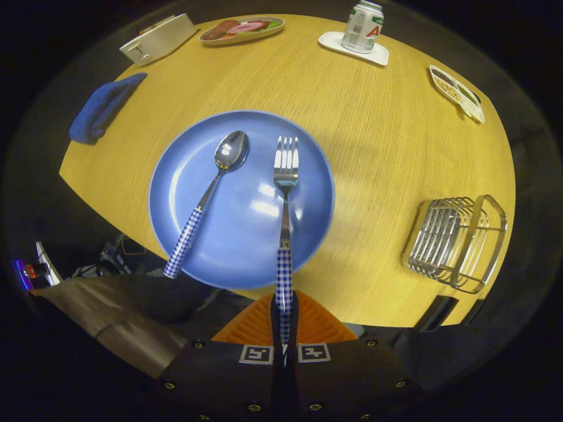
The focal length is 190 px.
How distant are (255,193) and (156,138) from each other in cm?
18.6

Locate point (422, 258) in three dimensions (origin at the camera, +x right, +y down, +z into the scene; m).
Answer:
(0.151, 0.057, 0.159)

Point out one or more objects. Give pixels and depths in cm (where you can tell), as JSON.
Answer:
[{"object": "white coaster", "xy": [381, 55]}, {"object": "can", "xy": [363, 26]}, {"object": "fork", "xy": [285, 187], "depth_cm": 18.5}, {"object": "blue plate", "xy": [187, 175], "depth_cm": 20.2}, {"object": "small divided dish", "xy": [457, 94]}, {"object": "spoon", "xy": [231, 150], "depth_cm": 19.3}]

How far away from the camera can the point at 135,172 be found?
0.219m

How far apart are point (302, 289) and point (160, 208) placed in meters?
0.190

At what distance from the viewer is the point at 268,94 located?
8.35 inches

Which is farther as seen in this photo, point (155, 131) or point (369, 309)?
point (155, 131)

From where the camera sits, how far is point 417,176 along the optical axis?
191mm

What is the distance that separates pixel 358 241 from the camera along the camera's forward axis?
194 mm

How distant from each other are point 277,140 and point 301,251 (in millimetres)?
135

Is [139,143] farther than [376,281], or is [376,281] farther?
[139,143]

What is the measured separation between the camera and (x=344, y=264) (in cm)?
19.4

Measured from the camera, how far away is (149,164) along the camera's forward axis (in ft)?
0.716

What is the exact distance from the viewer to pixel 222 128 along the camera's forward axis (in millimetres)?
196

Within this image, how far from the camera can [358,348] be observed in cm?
5.8

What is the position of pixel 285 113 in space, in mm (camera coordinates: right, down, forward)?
(4, -139, 210)

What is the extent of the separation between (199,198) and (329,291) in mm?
188
